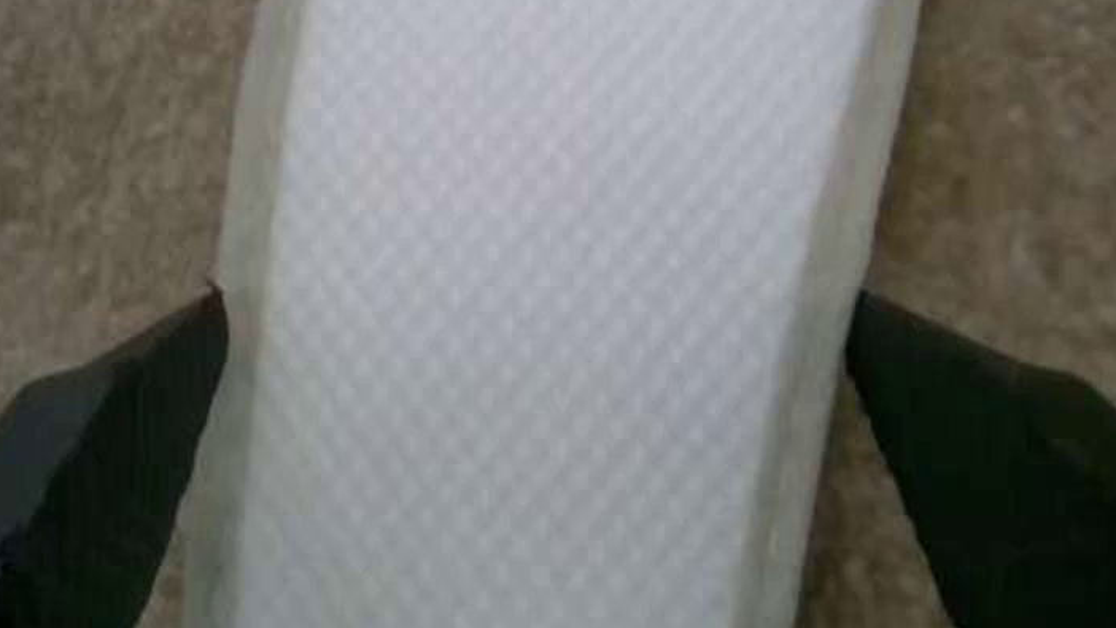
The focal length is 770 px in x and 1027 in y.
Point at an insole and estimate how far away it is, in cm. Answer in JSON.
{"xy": [571, 99], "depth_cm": 14.3}
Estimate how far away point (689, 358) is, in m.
0.13
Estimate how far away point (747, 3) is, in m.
0.14
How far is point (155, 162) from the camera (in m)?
0.20
